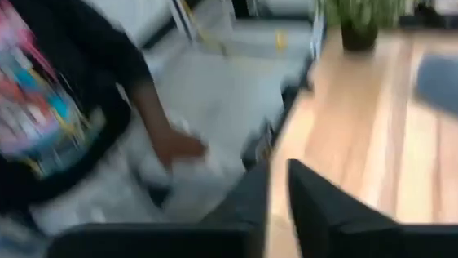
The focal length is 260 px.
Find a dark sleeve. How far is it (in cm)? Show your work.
Position in the image: (104, 42)
Edge pixels: (76, 44), (102, 16)
Apparent span = √((102 - 76)² + (44 - 16)²) = 38 px
True span ≈ 9.5 cm
Depth = focal length · true span / apparent span = 260 · 9.5 / 38 = 65.0 cm
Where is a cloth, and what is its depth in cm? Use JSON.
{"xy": [63, 58], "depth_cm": 56.9}
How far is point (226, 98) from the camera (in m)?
1.853
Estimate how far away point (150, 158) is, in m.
0.773
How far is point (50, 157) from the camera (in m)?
0.581
